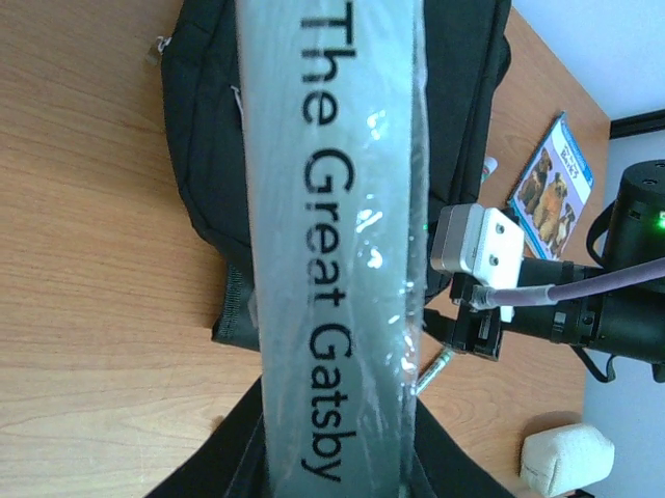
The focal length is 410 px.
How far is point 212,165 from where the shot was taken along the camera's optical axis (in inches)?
9.57

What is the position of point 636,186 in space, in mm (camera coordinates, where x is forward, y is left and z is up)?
(217, -166, 35)

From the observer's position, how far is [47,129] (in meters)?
0.244

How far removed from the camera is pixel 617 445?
0.726m

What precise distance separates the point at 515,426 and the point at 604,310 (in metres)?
0.399

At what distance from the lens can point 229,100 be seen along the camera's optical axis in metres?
0.262

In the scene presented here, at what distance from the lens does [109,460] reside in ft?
0.863

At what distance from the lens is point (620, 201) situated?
0.229 meters

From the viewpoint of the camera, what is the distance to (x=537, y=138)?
61.8 cm

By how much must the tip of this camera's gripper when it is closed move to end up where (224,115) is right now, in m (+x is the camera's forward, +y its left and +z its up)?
(0.163, 0.067, 0.121)

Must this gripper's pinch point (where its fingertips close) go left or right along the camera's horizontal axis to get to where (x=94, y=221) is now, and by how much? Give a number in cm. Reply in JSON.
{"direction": "left", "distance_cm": 15.1}

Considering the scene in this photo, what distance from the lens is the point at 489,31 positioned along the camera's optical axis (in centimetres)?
44.0

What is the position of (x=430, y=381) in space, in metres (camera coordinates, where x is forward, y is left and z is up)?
(0.448, -0.113, -0.144)

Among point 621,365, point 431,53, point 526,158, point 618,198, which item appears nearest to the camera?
point 618,198

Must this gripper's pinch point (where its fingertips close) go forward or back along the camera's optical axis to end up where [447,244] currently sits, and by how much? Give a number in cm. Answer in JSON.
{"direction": "forward", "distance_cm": 14.5}

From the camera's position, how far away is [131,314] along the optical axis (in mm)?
272

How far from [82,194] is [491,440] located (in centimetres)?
55.1

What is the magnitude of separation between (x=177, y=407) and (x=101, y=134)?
19.4 cm

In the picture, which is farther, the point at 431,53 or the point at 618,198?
the point at 431,53

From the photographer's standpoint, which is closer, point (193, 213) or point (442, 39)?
point (193, 213)

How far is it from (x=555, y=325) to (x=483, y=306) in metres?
0.071

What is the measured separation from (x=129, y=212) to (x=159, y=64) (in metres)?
0.107

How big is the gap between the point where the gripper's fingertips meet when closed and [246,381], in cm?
24.8

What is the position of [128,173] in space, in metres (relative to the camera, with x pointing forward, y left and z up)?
(0.272, 0.135, 0.052)

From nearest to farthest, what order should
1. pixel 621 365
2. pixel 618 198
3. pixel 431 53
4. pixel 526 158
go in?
pixel 618 198
pixel 431 53
pixel 526 158
pixel 621 365

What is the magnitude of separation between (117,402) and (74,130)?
17.8 centimetres

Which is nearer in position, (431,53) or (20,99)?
(20,99)
